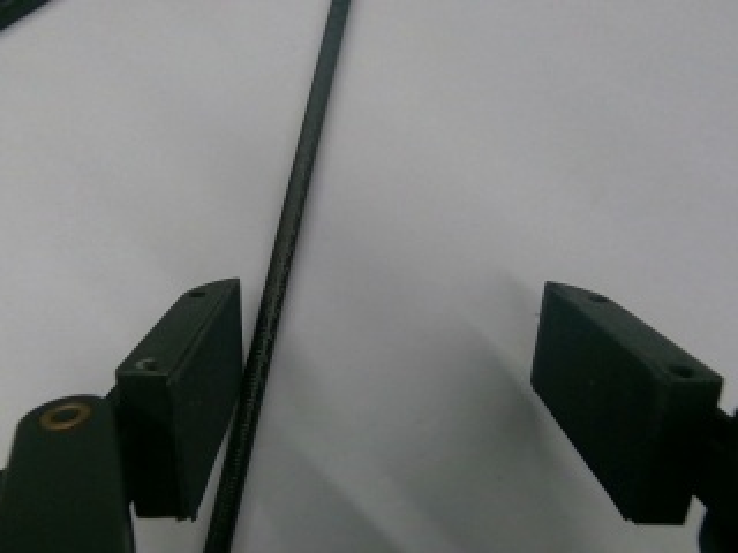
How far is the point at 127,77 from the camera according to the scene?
5.14 inches

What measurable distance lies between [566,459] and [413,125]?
90mm

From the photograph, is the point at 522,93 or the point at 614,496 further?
the point at 522,93

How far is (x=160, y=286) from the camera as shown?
0.370ft

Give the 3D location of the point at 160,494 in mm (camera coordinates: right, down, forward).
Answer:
(-28, 29, 65)

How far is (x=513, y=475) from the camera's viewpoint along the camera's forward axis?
0.358ft

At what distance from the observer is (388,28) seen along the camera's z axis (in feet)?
0.483

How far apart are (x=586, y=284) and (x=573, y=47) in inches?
3.00

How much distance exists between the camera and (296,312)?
115 mm

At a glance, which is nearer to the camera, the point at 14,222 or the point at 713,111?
the point at 14,222

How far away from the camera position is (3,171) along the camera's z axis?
0.117 m

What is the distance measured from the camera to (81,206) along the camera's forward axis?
0.383 feet

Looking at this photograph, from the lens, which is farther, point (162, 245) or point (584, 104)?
point (584, 104)

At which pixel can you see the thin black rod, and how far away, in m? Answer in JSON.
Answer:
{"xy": [298, 217], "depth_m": 0.123}

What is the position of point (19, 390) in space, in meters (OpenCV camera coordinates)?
(-0.074, 0.024, 0.102)

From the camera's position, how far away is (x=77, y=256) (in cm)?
11.2

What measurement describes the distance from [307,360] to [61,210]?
2.73 inches
